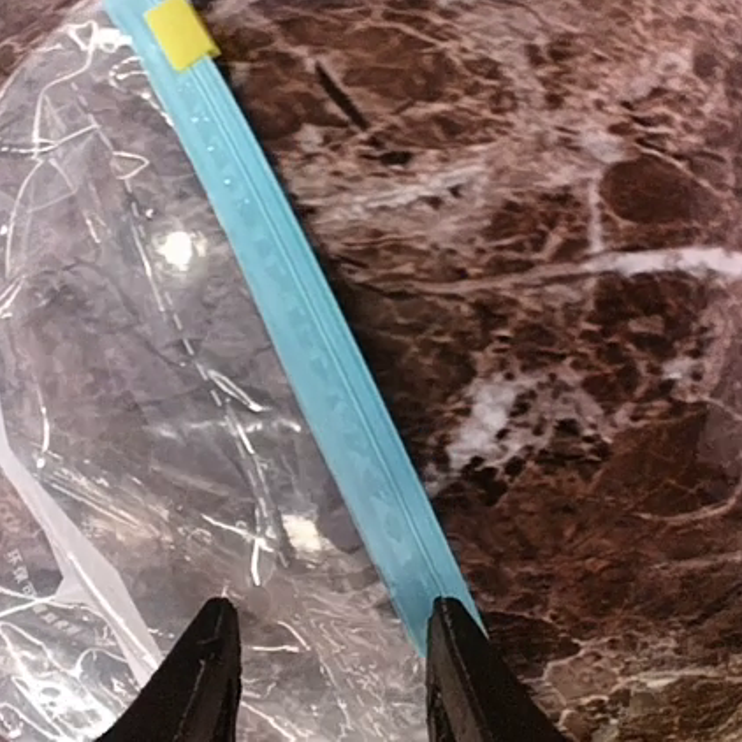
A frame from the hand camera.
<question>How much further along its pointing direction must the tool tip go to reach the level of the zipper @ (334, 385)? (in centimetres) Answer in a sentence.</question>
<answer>The approach depth from the fingertips to the zipper is about 2.9 cm.</answer>
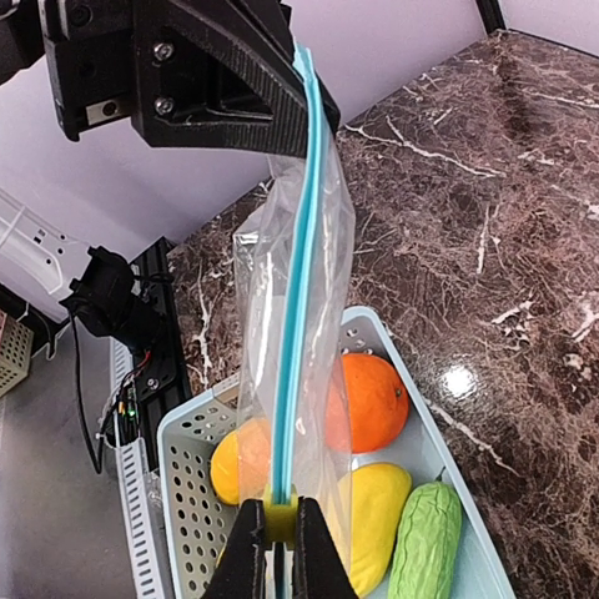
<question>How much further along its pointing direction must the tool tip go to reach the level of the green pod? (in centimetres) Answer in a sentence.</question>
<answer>The approach depth from the fingertips to the green pod is about 8.2 cm.</answer>
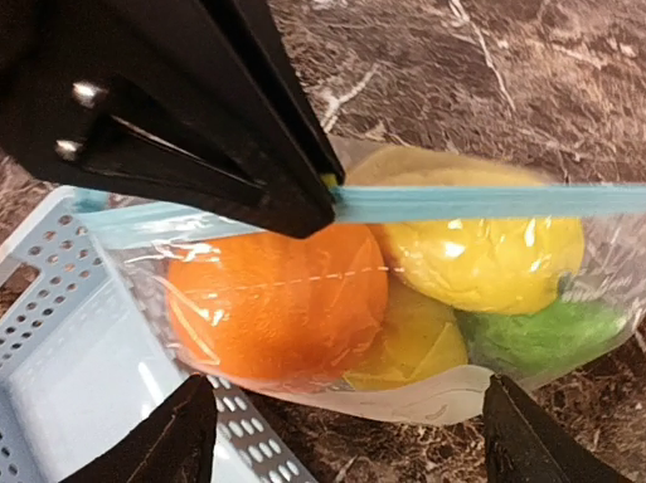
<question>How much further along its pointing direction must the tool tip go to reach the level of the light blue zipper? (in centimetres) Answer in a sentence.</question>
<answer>The approach depth from the fingertips to the light blue zipper is about 4.1 cm.</answer>
